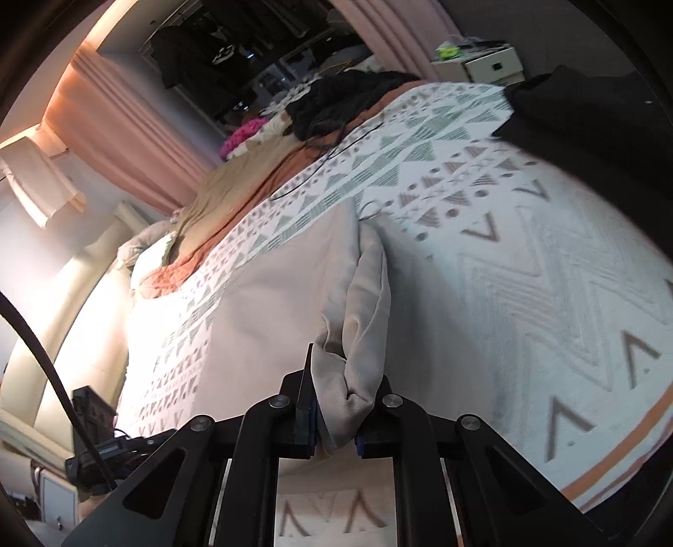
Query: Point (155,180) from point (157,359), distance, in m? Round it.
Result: About 1.37 m.
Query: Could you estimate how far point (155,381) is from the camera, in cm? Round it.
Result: Around 65 cm.
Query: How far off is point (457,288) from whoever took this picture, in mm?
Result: It's about 212 mm away.
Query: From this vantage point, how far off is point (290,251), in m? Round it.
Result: Roughly 0.32 m from the viewpoint.
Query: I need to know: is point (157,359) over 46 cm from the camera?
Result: yes
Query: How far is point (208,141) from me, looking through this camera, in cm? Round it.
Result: That's 163 cm.
